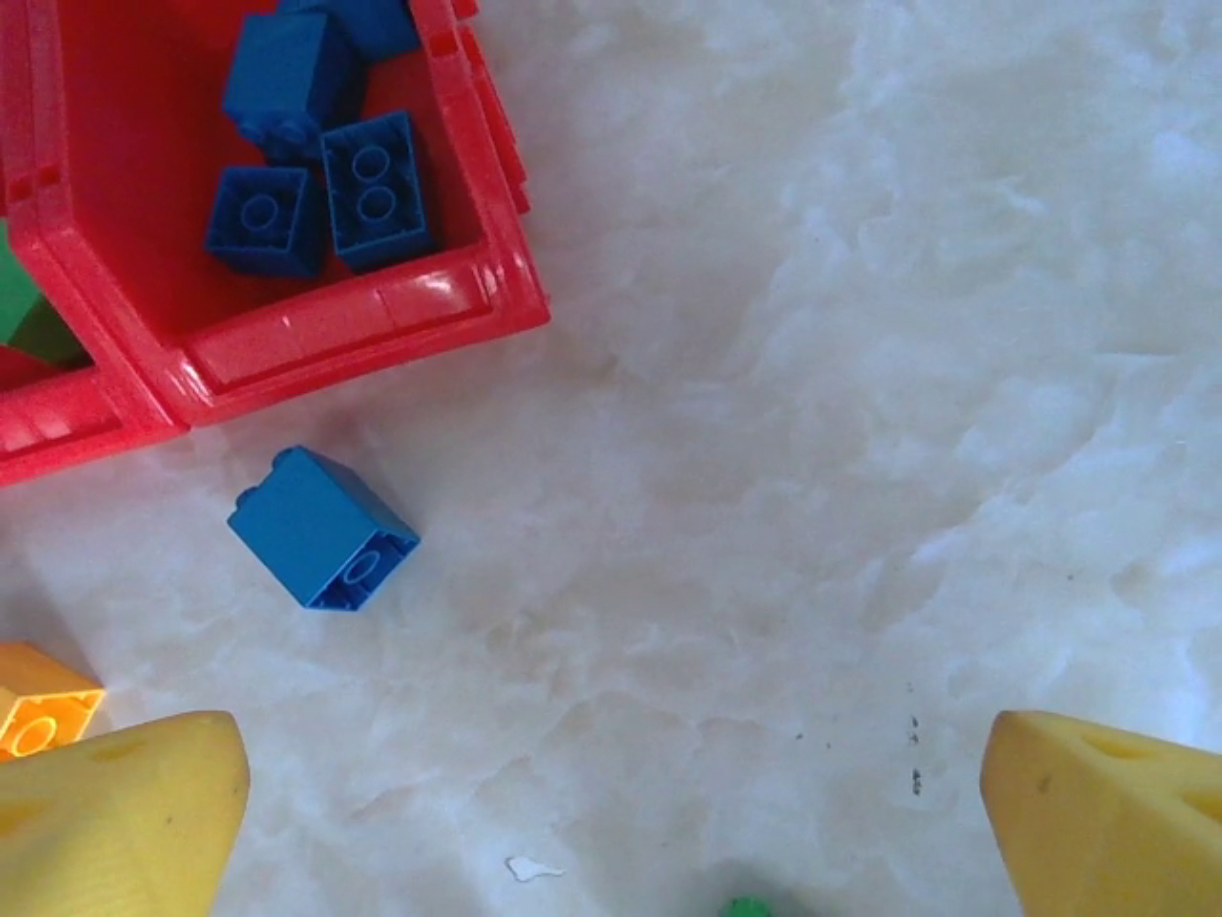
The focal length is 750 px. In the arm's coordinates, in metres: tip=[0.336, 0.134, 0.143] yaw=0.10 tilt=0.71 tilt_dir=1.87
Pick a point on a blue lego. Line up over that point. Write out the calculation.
Blue lego: at (319, 530)
Spot straight below the gripper: (691, 694)
Gap right in the picture ≈ -0.104 m
Gap up in the picture ≈ 0.047 m
Picture right, in the arm's axes = (cos(yaw), sin(yaw)) = (cos(0.10), sin(0.10)) = (0.995, 0.100)
Picture up, in the arm's axes = (-sin(yaw), cos(yaw)) = (-0.100, 0.995)
Move = gap right × picture right + gap up × picture up = -0.104 × (0.995, 0.100) + 0.047 × (-0.100, 0.995) = (-0.108, 0.036) m
Target = tip + move = (0.336, 0.134) + (-0.108, 0.036) = (0.228, 0.170) m
Distance to move = √((-0.108)² + 0.036²) = 0.114 m
Lined up to begin with (within 0.02 m)? 0.114 ≥ 0.02, so no
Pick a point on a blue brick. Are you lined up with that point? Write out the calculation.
Blue brick: at (270, 214)
Spot straight below the gripper: (691, 694)
Gap right in the picture ≈ -0.140 m
Gap up in the picture ≈ 0.161 m
Picture right, in the arm's axes = (cos(yaw), sin(yaw)) = (cos(0.10), sin(0.10)) = (0.995, 0.100)
Picture up, in the arm's axes = (-sin(yaw), cos(yaw)) = (-0.100, 0.995)
Move = gap right × picture right + gap up × picture up = -0.140 × (0.995, 0.100) + 0.161 × (-0.100, 0.995) = (-0.155, 0.146) m
Target = tip + move = (0.336, 0.134) + (-0.155, 0.146) = (0.181, 0.280) m
Distance to move = √((-0.155)² + 0.146²) = 0.213 m
Lined up (within 0.02 m)? 0.213 ≥ 0.02, so no
